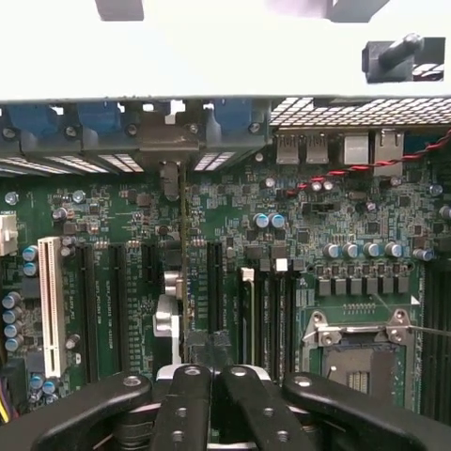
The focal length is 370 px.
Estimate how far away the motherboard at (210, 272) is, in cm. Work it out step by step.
Actual size ≈ 27.5 cm
Edges: (2, 272), (426, 274)
Size in the image = √((426 − 2)² + (274 − 272)²) = 424 px
Depth = focal length × actual size / size in the image = 370 × 27.5 / 424 = 24.0 cm
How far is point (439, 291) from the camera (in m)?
0.242
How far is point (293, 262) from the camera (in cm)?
21.9
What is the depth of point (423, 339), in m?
0.245
